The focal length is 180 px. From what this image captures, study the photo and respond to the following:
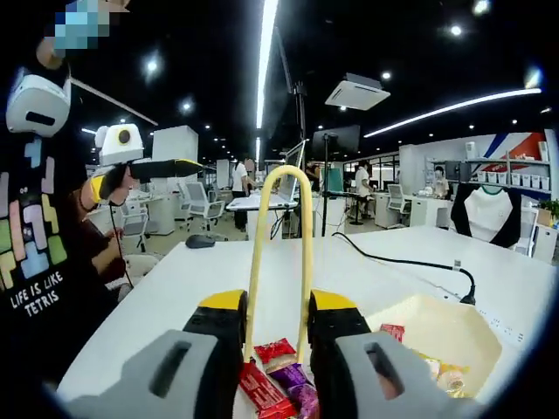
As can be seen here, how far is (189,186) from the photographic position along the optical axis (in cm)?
266.6

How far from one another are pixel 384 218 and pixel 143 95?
18.550 ft

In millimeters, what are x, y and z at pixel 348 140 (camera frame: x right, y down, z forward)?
(720, -680, 1669)

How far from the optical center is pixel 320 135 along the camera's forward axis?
185.9 centimetres

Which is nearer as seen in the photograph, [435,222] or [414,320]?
[414,320]

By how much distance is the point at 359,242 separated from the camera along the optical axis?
1.880 feet

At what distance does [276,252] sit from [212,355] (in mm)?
471

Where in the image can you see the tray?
(442,336)

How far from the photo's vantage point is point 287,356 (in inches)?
6.03

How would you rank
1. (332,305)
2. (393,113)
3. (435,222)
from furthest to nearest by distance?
(393,113), (435,222), (332,305)

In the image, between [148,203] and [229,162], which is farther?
[229,162]

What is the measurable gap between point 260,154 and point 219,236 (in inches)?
132.57

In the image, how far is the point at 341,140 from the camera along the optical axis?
1.726m

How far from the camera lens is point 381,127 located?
387.5 cm

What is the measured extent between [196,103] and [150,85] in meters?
1.196

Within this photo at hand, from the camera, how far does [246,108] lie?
12.061ft

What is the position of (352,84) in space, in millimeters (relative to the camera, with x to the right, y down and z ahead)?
(1128, -1872, 2134)

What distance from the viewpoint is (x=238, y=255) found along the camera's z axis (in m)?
0.488

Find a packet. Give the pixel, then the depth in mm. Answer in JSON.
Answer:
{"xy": [277, 351], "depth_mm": 159}
